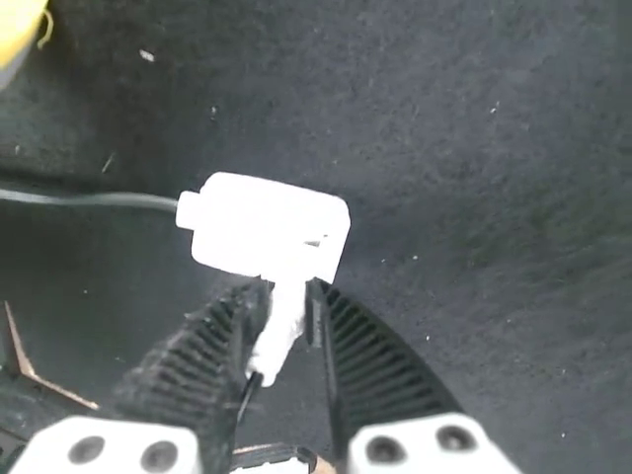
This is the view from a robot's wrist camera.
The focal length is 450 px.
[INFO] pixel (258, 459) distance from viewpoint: 9.0 inches
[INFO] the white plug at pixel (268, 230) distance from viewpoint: 5.6 inches
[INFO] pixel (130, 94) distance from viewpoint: 5.5 inches
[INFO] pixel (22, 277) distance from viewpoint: 7.0 inches
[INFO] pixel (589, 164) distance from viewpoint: 5.6 inches
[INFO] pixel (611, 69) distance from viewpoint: 5.0 inches
